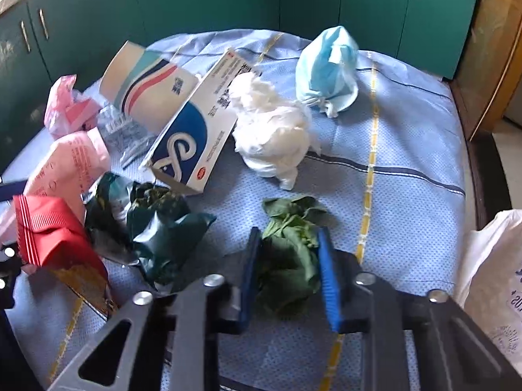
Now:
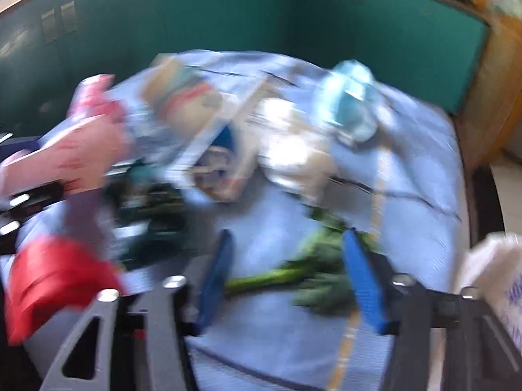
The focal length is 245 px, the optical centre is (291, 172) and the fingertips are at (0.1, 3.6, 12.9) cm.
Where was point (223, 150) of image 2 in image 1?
[184, 137]
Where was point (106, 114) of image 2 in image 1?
[75, 115]
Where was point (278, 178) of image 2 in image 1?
[250, 162]
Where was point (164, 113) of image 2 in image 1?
[129, 104]
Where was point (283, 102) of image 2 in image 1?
[248, 76]
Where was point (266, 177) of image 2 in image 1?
[245, 162]
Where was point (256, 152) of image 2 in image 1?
[228, 135]
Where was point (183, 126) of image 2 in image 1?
[151, 116]
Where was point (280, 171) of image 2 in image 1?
[250, 154]
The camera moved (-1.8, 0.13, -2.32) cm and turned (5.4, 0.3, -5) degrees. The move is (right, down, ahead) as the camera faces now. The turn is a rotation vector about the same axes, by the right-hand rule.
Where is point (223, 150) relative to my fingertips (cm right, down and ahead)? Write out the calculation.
Same point in image 1: (184, 137)
Lens distortion: too large to triangulate
Estimated depth ≈ 17.4 cm
Right of the camera = (x - centre x) · depth / focal length = (223 - 291) · 17.4 / 245 = -4.8 cm
Down from the camera = (y - centre y) · depth / focal length = (150 - 172) · 17.4 / 245 = -1.6 cm
From the fingertips = (right, down, depth) - fingertips = (-4.8, -1.6, 17.4) - (0.1, 3.6, 12.9) = (-4.9, -5.2, 4.5) cm
Between the fingers? no
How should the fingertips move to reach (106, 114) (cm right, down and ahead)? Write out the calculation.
Same point in image 1: (75, 115)
Lens distortion: too large to triangulate
Estimated depth ≈ 19.2 cm
Right of the camera ≈ -18.9 cm
Down from the camera ≈ -5.9 cm
From the fingertips = (right, down, depth) - fingertips = (-18.9, -5.9, 19.2) - (0.1, 3.6, 12.9) = (-19.0, -9.5, 6.3) cm
Between the fingers? no
